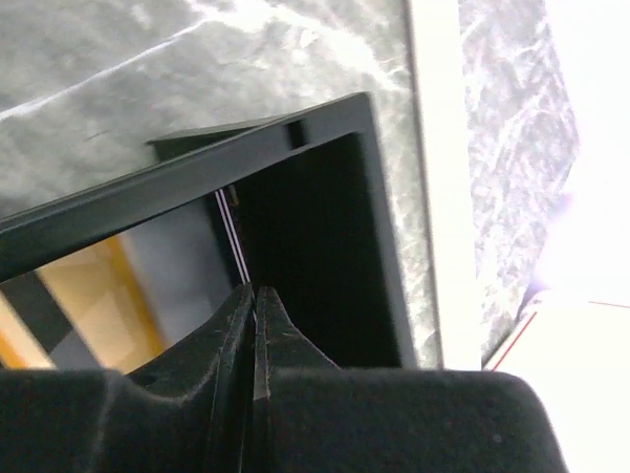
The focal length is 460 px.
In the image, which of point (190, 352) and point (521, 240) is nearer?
point (190, 352)

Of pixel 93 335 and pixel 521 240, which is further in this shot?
pixel 521 240

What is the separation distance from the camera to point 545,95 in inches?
17.37

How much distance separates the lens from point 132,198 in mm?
90

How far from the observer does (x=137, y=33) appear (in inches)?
6.41

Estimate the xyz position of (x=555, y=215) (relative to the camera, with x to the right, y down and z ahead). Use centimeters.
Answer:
(24.6, -2.1, 49.3)

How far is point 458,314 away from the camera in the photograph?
0.32 meters

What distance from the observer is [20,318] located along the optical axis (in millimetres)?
140

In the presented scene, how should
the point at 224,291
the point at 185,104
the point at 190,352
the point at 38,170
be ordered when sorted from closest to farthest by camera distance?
the point at 190,352 < the point at 38,170 < the point at 185,104 < the point at 224,291

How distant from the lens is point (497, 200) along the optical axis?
1.289 ft

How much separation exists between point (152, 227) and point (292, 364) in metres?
0.11

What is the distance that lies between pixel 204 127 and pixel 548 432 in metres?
0.18

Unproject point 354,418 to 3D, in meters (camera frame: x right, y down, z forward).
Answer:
(0.003, 0.013, 0.032)

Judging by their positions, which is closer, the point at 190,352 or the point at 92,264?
the point at 190,352

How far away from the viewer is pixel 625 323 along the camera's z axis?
1.441 ft

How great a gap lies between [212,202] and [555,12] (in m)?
0.39

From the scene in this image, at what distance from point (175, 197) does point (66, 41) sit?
9.2 centimetres

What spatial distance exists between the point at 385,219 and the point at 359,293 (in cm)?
3.3

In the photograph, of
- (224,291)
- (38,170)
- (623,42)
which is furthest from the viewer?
(623,42)

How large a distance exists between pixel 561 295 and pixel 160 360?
47.8cm

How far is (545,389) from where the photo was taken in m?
0.44

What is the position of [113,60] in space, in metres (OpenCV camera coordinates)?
(-0.073, -0.064, 0.157)

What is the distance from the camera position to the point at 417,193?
30.5 centimetres
